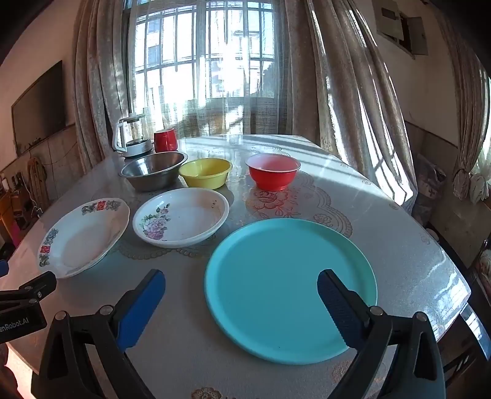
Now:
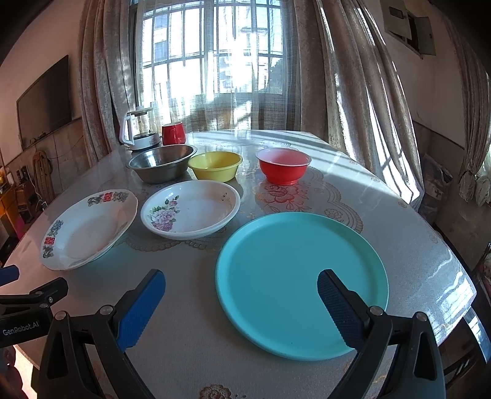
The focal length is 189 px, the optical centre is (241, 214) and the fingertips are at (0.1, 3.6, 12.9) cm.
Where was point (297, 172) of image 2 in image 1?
[286, 177]
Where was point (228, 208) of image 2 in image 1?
[217, 215]
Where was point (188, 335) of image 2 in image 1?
[179, 340]
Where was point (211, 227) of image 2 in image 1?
[201, 235]
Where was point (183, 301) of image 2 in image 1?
[174, 307]
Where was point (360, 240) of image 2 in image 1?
[349, 245]
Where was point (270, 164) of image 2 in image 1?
[260, 171]
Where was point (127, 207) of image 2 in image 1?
[119, 216]
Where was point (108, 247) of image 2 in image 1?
[102, 255]
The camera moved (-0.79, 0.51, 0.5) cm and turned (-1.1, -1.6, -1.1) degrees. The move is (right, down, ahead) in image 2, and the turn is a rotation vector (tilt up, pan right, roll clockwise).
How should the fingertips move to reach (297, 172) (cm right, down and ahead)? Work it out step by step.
Same point in image 1: (286, 177)
Lens distortion: small
With the camera's turn undone = (286, 177) rotated by (1.1, 1.6, 1.1) degrees = (293, 174)
Parallax in x = 293 - 297 = -4 px, too small to triangulate
Depth by eye ≈ 34.3 cm
Right of the camera ≈ 10.7 cm
Down from the camera ≈ -8.0 cm
Offset = (right, down, depth) - fingertips = (10.7, -8.0, 34.3) - (0.1, 3.6, 12.9) = (10.6, -11.6, 21.4) cm
Is that point where the fingertips would close? no
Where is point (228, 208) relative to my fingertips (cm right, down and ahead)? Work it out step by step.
Same point in image 1: (217, 215)
Lens distortion: small
With the camera's turn undone = (217, 215) rotated by (1.1, 1.6, 1.1) degrees = (222, 211)
Parallax in x = 222 - 228 = -6 px, too small to triangulate
Depth by eye ≈ 29.4 cm
Right of the camera = (x - centre x) * depth / focal length = (228 - 241) * 29.4 / 189 = -2.0 cm
Down from the camera = (y - centre y) * depth / focal length = (208 - 214) * 29.4 / 189 = -0.9 cm
Offset = (right, down, depth) - fingertips = (-2.0, -0.9, 29.4) - (0.1, 3.6, 12.9) = (-2.1, -4.5, 16.5) cm
Is that point where the fingertips would close? no
